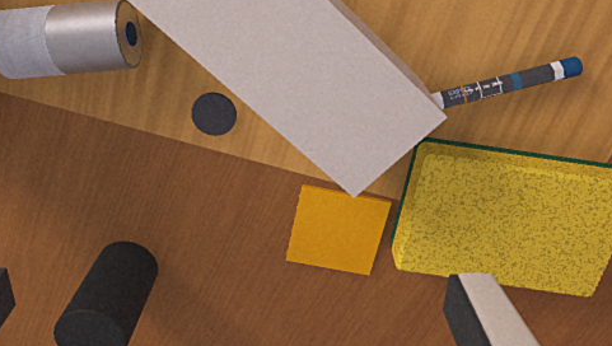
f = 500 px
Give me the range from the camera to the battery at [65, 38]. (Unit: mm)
About 214 millimeters
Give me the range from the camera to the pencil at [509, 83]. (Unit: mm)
About 248 millimeters
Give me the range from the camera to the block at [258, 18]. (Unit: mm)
About 185 millimeters
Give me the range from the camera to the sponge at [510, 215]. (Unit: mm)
About 264 millimeters
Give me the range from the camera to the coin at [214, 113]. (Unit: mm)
About 263 millimeters
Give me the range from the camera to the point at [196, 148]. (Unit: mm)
About 275 millimeters
